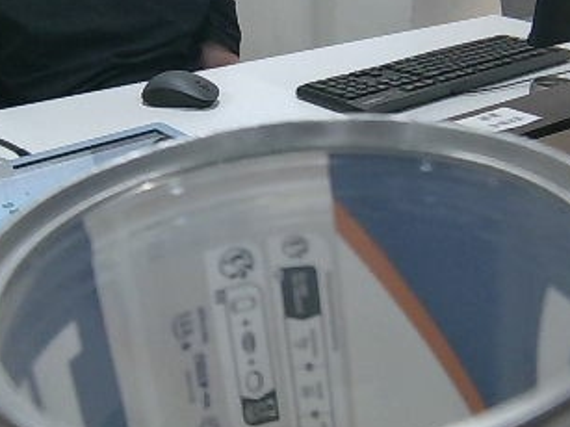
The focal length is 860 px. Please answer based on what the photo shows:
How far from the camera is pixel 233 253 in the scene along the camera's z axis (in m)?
0.177

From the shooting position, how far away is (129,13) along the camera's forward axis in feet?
4.790

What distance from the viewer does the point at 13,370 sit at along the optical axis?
0.470 feet

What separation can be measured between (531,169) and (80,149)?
2.692ft

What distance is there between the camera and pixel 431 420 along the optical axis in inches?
7.39

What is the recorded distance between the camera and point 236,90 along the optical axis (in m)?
1.221

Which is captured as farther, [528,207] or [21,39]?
[21,39]

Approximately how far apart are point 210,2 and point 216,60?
0.107m

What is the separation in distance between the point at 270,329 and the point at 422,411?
0.124 feet

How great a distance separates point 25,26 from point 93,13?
11.6 cm

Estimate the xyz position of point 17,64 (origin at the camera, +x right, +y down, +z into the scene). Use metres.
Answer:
(-0.440, -0.246, 1.406)

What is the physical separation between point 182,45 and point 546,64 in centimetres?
62.2

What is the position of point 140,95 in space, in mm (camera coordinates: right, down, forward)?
(-205, -167, 1216)

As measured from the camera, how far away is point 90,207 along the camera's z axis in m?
0.163

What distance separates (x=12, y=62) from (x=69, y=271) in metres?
1.335

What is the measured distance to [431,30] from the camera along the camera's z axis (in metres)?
1.529

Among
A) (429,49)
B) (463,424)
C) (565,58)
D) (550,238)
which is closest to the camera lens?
(463,424)

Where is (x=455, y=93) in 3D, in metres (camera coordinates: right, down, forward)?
(0.234, -0.165, 1.186)

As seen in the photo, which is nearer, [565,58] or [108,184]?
[108,184]

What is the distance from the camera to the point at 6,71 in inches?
55.72

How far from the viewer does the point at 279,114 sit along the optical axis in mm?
1121

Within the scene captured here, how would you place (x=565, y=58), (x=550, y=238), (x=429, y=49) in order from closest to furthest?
(x=550, y=238)
(x=565, y=58)
(x=429, y=49)
